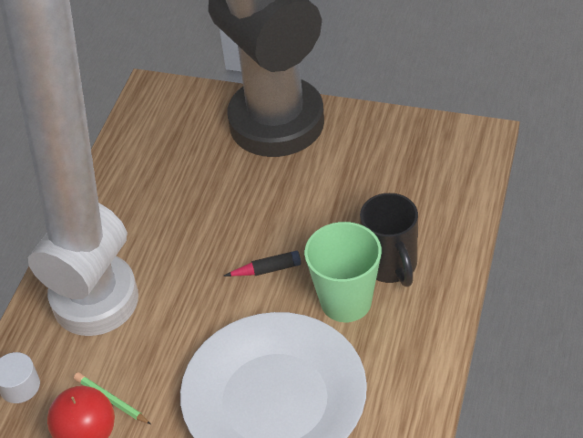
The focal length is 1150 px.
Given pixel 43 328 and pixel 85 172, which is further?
pixel 43 328

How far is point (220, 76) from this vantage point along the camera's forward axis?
9.294 feet

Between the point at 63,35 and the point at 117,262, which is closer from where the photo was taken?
the point at 63,35

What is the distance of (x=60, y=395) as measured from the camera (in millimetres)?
1224

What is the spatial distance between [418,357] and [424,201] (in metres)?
0.23

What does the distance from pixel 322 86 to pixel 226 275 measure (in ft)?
4.81

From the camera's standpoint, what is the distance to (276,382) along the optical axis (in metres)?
1.28

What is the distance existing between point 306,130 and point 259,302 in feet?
0.85

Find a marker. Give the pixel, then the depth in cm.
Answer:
(268, 265), 137.5 cm

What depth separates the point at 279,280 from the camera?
1380mm

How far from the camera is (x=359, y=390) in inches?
49.07

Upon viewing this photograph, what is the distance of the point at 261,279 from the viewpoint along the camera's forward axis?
1.38 meters

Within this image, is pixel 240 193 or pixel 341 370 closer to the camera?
pixel 341 370

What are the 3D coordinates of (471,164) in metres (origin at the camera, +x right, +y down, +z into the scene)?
(0.232, -0.070, 1.480)

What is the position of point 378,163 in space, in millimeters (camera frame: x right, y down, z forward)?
(113, -72, 1493)

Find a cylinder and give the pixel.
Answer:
[17, 378]

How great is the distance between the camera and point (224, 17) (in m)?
1.40

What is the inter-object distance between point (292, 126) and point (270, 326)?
307 millimetres

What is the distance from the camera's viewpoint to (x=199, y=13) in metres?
3.00
